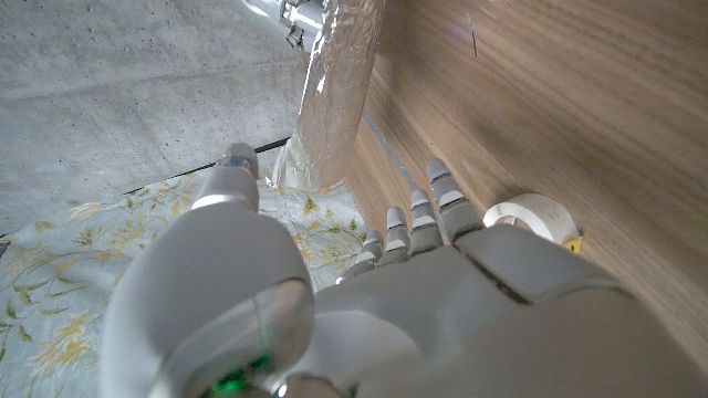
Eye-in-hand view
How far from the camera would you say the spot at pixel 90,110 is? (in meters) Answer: The camera is 0.653 m from the spot at pixel 90,110.
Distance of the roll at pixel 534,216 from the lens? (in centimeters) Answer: Looks like 19.1 cm.
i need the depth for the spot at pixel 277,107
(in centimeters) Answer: 85.2 cm, roughly.
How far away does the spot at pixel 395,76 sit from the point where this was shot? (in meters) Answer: Maybe 0.358 m.
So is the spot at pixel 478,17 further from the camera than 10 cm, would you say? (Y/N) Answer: Y
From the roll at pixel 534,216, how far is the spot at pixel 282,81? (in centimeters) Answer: Just about 79.9 cm.
